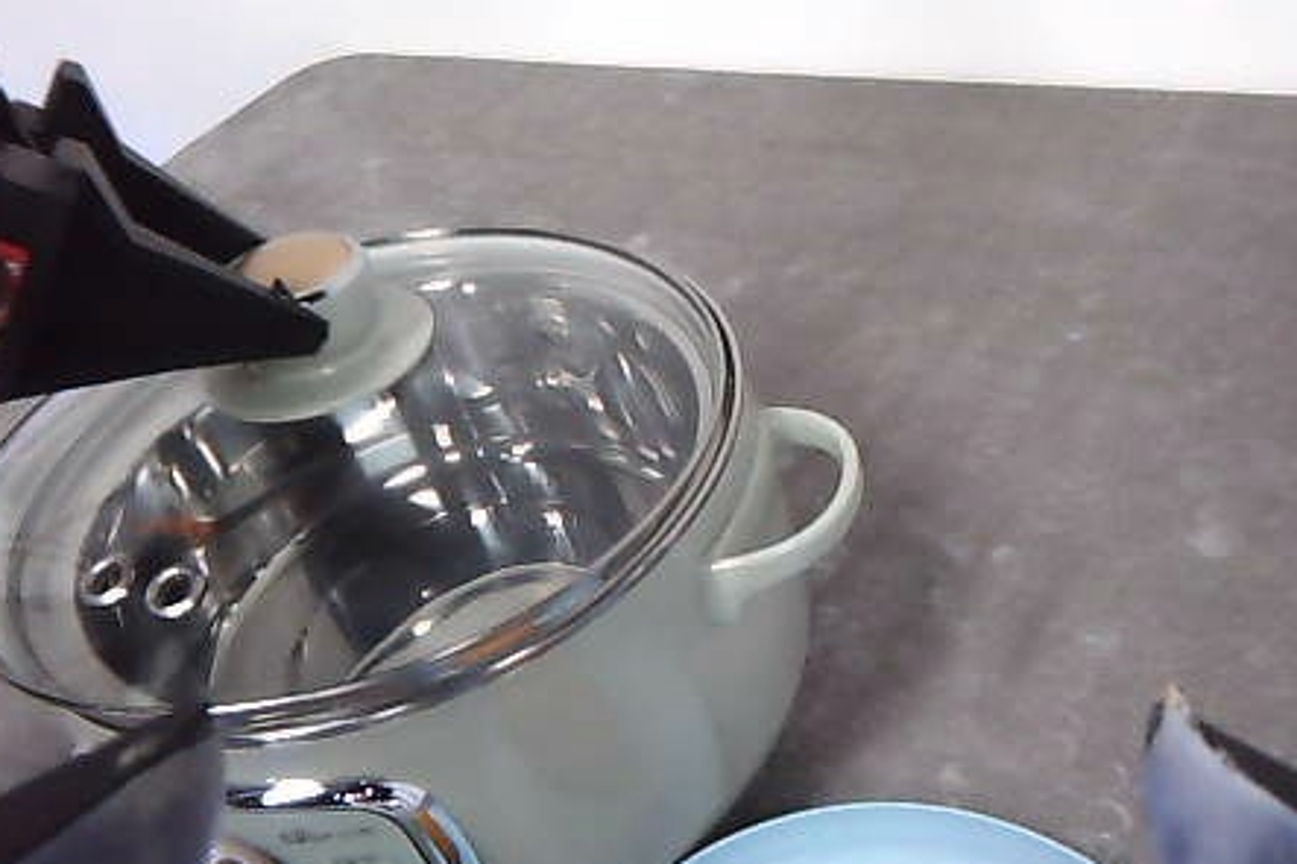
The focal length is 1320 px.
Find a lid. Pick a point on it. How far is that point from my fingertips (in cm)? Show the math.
Where the fingertips would meet: pixel (687, 736), depth ≈ 13.4 cm
Lid: pixel (303, 546), depth ≈ 51.0 cm
Ahead = object depth - fingertip depth = 51.0 - 13.4 = 37.6 cm
Right of the fingertips ≈ -14.8 cm
Down from the fingertips ≈ -0.1 cm
Straight-line distance = √(ahead² + right² + down²) = √(37.6² + (-14.8)² + (-0.1)²) = 40.4 cm
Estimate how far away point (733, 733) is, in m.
0.41
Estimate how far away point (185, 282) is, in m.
0.35
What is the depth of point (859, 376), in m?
0.61
